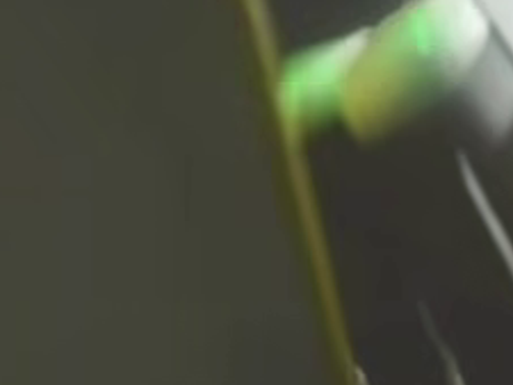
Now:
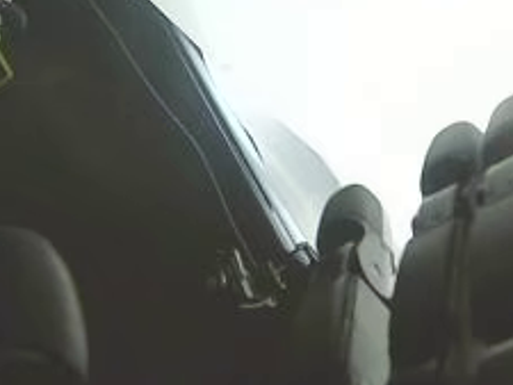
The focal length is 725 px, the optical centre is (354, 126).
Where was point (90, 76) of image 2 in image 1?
out of view
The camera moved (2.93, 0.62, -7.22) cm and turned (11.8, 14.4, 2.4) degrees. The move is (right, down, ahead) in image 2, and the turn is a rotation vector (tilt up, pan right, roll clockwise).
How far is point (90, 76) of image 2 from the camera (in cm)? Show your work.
In image 1: out of view, so can't triangulate
Depth ≈ 49.9 cm
